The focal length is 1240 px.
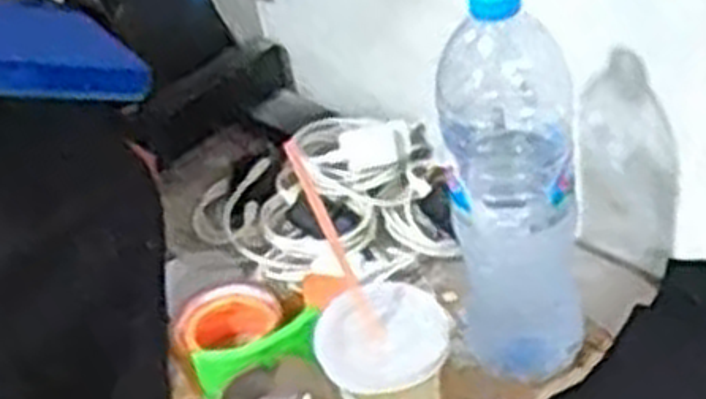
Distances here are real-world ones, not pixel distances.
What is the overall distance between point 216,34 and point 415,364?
47.0cm

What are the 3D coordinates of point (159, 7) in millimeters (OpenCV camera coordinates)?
(-170, -170, 1119)

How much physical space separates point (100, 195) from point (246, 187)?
205mm

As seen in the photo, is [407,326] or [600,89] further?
[600,89]

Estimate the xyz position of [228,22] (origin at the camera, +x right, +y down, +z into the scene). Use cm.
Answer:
(-11.3, -16.2, 115.7)

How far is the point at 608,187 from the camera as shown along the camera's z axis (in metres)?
0.955

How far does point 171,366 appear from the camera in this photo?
0.929 meters

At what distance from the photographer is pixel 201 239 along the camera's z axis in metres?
1.057

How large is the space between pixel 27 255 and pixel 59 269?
0.075ft

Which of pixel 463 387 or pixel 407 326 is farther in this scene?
pixel 463 387

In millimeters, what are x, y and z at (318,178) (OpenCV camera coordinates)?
(-28, -18, 1041)

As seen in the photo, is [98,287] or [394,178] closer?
[98,287]

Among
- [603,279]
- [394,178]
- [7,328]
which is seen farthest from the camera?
[394,178]

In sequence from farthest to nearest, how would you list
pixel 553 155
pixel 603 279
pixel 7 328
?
pixel 603 279 > pixel 7 328 > pixel 553 155

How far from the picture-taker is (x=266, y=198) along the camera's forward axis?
3.490 ft

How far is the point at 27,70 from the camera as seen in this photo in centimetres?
82.3

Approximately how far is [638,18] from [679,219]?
15.6cm

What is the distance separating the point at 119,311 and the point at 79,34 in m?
0.201

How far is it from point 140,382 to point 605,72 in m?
0.410

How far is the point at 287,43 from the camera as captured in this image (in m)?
1.162

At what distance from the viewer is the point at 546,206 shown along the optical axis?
31.54 inches

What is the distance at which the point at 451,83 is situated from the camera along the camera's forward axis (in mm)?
797

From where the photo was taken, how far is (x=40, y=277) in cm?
87.5
